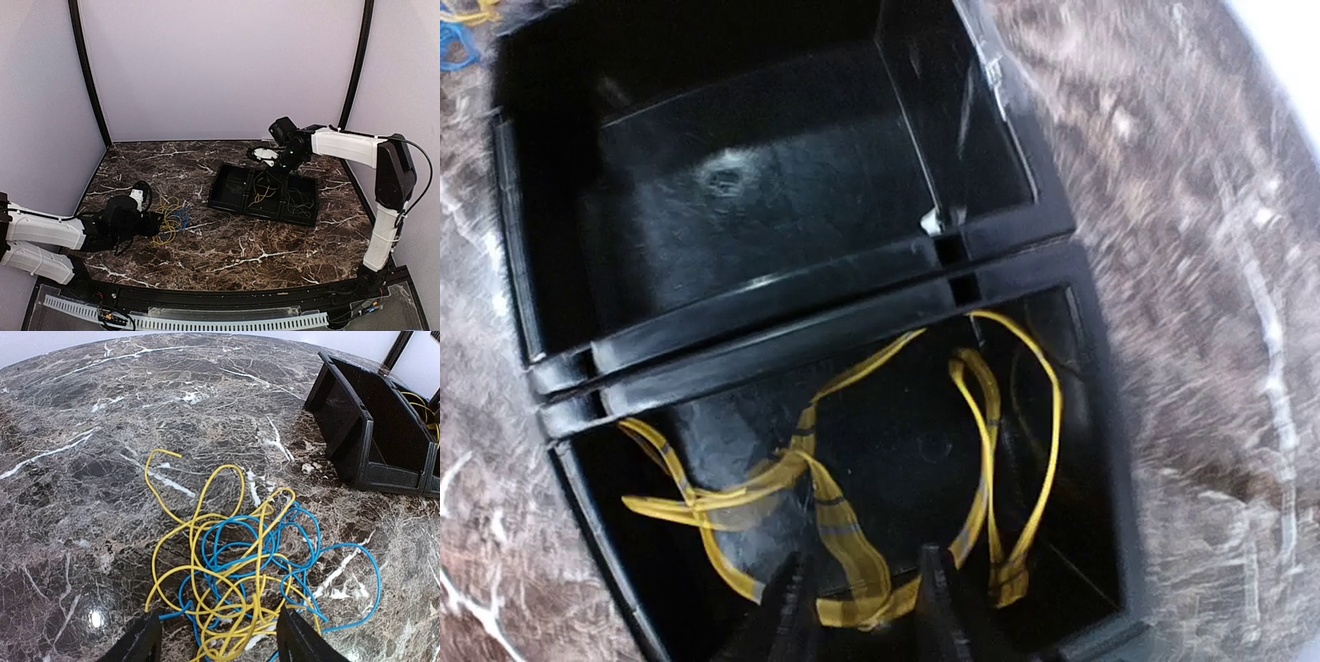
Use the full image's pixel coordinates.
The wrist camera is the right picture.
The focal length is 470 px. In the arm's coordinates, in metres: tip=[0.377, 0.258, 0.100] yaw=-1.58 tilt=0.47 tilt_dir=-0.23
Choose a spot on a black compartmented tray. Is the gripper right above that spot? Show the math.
Black compartmented tray: at (758, 346)
Spot straight below the gripper: (846, 470)
Error right in the picture ≈ -0.022 m
Error up in the picture ≈ 0.049 m
Picture right, in the arm's axes = (cos(yaw), sin(yaw)) = (cos(-1.58), sin(-1.58)) = (-0.009, -1.000)
Picture up, in the arm's axes = (-sin(yaw), cos(yaw)) = (1.000, -0.009)
Move = error right × picture right + error up × picture up = -0.022 × (-0.009, -1.000) + 0.049 × (1.000, -0.009) = (0.049, 0.022) m
New position = tip + move = (0.377, 0.258) + (0.049, 0.022) = (0.426, 0.280) m
Length of the move = √(0.049² + 0.022²) = 0.054 m
Lined up (within 0.02 m)? 0.054 ≥ 0.02, so no
